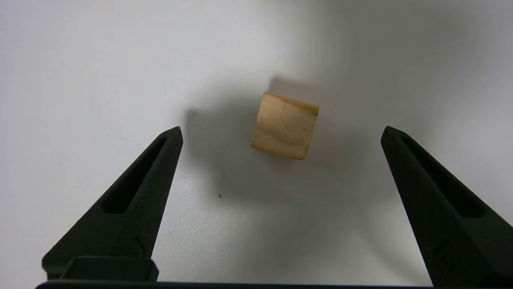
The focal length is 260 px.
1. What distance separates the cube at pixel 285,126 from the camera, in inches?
From the lens, the cube at pixel 285,126 is about 4.5 in away.
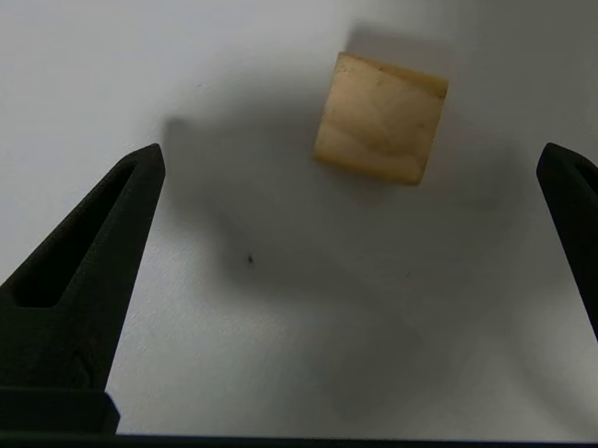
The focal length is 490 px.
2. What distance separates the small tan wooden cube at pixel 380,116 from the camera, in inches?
From the lens, the small tan wooden cube at pixel 380,116 is about 4.3 in away.
